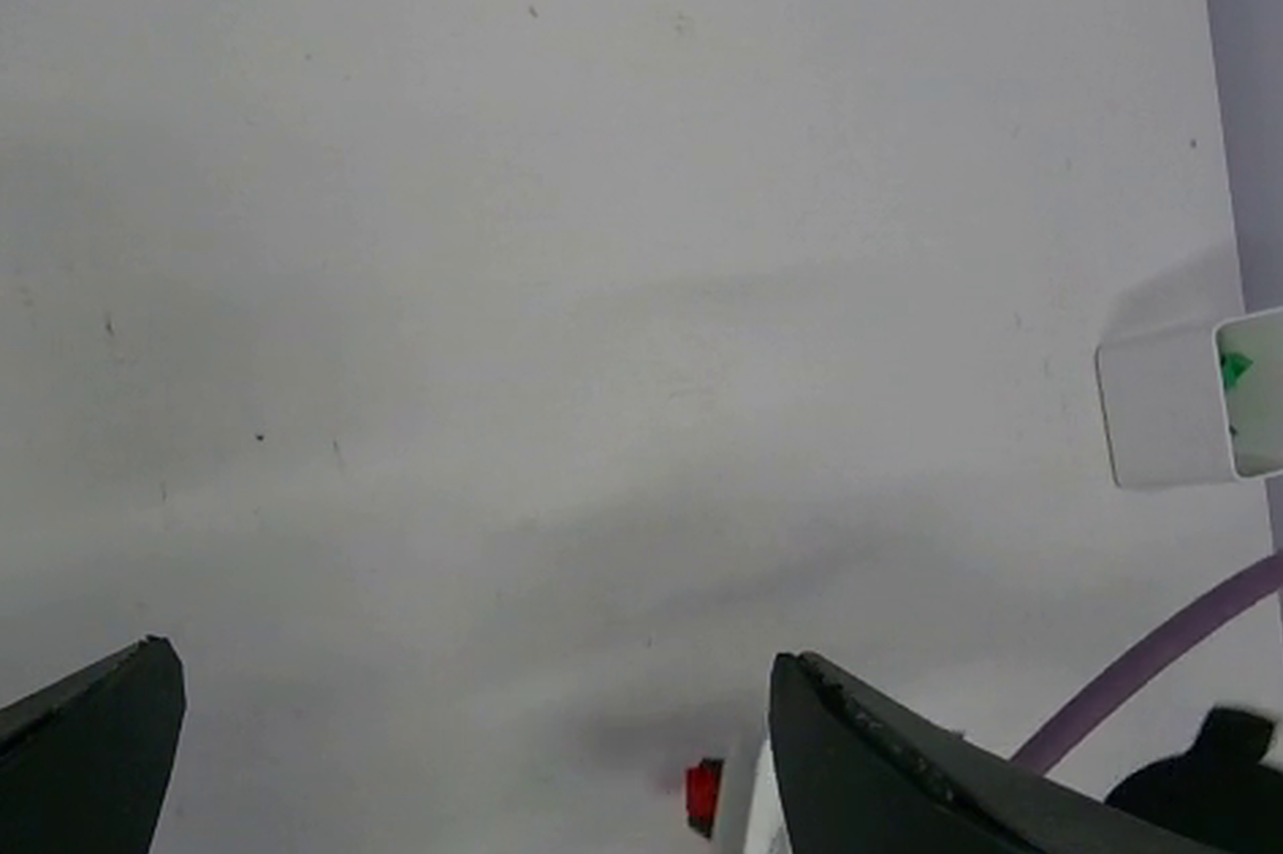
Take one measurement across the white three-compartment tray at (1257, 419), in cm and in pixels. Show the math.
Real size ~ 9.5 cm
Endpoints: (1237, 318), (1268, 475)
Size in the image = sqrt((1268 - 1237)**2 + (475 - 318)**2) = 160 px
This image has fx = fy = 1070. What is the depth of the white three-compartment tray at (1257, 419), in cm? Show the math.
Depth = focal length * real size / size in the image = 1070 * 9.5 / 160 = 63.5 cm
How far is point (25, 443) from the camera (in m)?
0.330
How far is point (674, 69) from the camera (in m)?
0.478
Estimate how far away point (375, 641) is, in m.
0.392
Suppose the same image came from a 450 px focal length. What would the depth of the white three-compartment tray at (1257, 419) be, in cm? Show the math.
Depth = focal length * real size / size in the image = 450 * 9.5 / 160 = 26.7 cm
